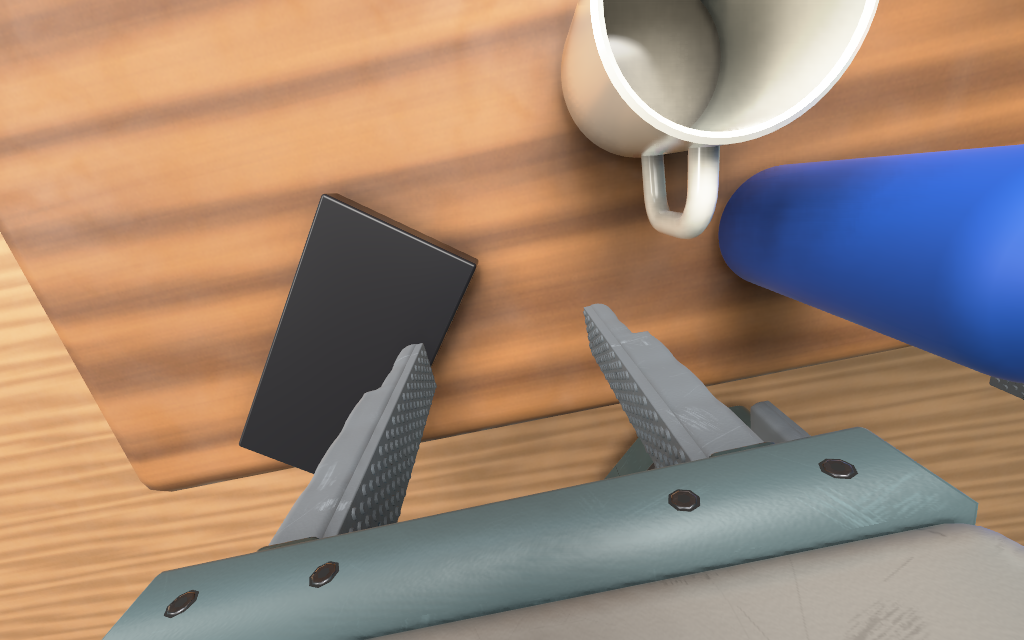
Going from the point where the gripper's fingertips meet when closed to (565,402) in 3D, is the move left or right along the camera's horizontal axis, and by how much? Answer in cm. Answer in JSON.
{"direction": "right", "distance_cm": 3.7}

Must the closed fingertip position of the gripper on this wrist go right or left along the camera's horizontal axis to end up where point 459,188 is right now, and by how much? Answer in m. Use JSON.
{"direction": "left", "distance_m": 0.028}

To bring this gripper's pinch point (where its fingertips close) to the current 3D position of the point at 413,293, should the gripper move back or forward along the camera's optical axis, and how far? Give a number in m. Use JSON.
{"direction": "forward", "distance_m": 0.034}

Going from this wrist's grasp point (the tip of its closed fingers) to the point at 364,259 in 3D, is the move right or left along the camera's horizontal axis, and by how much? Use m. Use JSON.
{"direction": "left", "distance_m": 0.079}

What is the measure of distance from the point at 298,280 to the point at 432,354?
85mm

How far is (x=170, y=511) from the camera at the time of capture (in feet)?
3.941

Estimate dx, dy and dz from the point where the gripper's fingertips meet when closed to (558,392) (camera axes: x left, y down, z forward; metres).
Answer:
(-0.032, 0.034, 0.074)

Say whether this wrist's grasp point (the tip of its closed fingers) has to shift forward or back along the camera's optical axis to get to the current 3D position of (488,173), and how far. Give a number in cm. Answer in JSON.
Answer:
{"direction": "forward", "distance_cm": 3.4}

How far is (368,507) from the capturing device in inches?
4.36

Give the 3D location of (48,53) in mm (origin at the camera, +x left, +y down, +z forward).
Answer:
(241, -139, 223)

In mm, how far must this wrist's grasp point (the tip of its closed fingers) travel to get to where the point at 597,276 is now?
84

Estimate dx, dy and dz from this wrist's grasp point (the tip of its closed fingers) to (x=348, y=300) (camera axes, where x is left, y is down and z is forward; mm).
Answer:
(91, -24, 35)

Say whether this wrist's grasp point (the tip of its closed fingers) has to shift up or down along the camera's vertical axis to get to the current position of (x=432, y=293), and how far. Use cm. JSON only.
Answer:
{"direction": "up", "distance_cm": 2.8}

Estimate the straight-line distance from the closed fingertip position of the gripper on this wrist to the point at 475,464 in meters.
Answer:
1.030

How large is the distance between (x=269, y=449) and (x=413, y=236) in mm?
166

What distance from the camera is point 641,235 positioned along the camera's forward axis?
252mm

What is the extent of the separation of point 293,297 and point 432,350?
0.272ft

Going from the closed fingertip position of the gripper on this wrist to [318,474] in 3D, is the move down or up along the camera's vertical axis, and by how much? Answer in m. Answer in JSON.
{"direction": "down", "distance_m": 0.029}

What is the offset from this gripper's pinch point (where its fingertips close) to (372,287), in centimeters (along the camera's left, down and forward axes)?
(7.6, -3.1, 3.3)

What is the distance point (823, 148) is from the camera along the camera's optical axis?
0.784 feet
